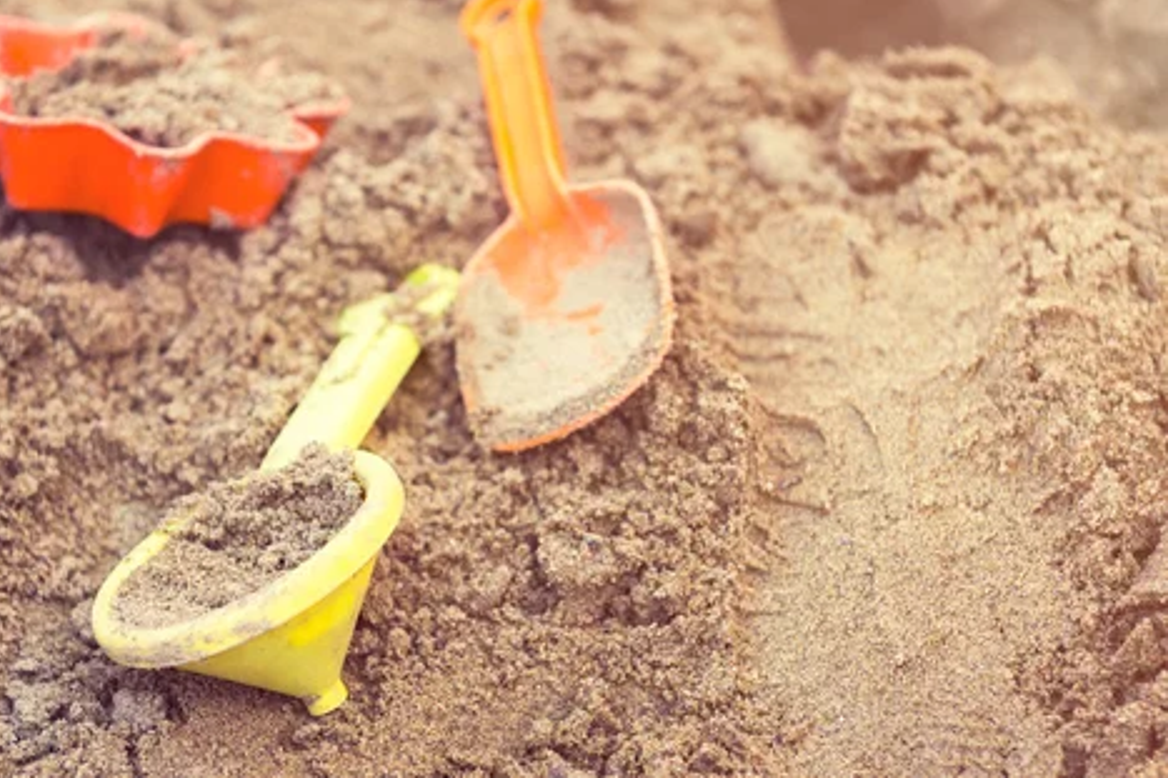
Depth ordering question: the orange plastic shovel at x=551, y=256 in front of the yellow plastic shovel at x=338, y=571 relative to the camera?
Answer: no
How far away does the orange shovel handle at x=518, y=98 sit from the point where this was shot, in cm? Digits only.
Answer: 85.1
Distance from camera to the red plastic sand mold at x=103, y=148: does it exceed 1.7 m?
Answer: no
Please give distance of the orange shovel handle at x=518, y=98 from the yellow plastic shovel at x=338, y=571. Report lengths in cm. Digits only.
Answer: 24.6
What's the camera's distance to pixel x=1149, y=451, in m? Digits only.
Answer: 0.733
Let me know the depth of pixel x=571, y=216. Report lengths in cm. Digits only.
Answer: 84.2
